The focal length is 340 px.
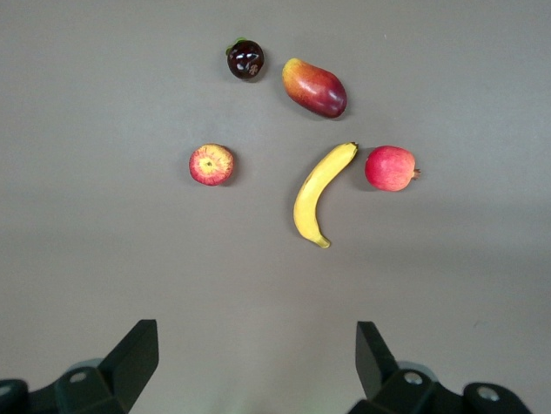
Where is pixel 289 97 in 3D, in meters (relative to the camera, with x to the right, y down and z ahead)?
(0.024, -0.192, 0.592)

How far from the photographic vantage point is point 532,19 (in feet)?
1.76

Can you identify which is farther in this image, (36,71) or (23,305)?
(23,305)

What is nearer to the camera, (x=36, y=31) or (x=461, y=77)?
(x=461, y=77)

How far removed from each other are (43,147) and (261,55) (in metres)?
0.45

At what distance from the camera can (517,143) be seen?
56.5cm

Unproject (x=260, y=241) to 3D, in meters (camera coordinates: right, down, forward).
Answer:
(-0.028, 0.066, 0.636)

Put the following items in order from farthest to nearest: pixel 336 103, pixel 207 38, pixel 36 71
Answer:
pixel 36 71 → pixel 207 38 → pixel 336 103

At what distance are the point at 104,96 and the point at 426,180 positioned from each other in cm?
60.1

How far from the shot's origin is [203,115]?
61.1cm

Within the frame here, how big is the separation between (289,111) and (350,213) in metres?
0.21

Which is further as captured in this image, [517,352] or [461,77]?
[517,352]

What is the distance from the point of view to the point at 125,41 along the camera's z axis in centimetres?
60.4

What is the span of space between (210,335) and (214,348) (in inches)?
1.15

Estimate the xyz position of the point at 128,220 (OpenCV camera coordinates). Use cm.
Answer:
(-28.6, 2.7, 65.5)

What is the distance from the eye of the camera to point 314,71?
537mm

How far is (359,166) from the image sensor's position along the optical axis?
598 millimetres

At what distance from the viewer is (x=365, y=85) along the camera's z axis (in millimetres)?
577

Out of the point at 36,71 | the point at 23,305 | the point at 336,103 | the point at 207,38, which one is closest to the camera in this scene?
the point at 336,103

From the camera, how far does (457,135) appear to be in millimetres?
573

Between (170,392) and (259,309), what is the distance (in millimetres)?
275

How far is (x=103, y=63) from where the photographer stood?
61.4 centimetres

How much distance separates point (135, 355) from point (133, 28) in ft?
2.08
